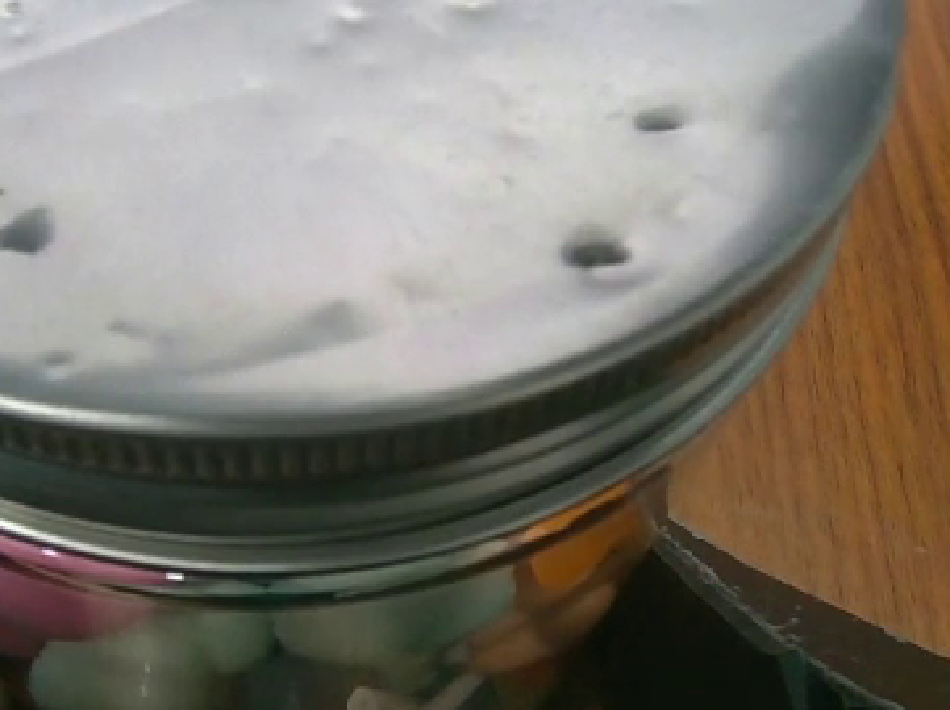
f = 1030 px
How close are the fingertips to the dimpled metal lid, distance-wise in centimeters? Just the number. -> 9.5
